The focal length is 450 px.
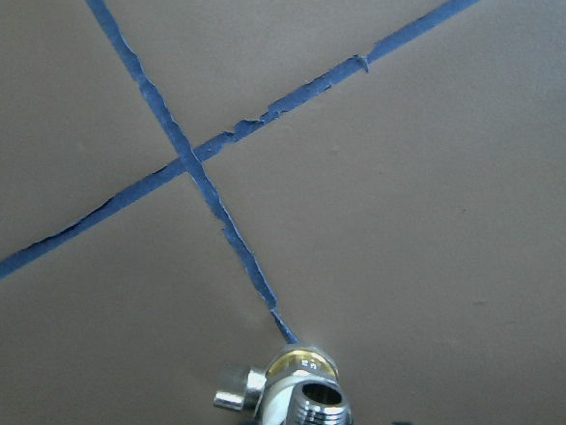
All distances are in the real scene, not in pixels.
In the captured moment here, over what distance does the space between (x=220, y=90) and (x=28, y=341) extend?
0.636 ft

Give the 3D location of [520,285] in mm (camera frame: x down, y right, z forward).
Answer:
(44, 144, 270)

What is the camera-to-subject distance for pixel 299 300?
0.272 metres

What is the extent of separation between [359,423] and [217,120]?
20.3 cm

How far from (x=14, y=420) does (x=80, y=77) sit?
21.4 cm

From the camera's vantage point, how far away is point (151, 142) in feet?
0.926

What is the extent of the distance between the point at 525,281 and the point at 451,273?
0.045m

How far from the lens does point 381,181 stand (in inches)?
10.92

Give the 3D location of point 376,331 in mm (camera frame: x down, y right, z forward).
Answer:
(72, 56, 269)

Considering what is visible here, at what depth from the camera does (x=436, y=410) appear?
0.868ft

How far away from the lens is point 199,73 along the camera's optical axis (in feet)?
0.937

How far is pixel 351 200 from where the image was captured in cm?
27.7

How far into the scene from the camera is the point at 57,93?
11.27 inches

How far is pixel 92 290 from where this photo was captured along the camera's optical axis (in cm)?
27.5

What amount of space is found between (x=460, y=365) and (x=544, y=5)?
0.775 feet

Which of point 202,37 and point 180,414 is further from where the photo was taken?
point 202,37

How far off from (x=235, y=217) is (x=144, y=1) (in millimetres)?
155

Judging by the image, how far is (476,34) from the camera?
28.5cm

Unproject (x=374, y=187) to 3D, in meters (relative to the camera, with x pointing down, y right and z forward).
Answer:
(-0.015, 0.057, 0.277)
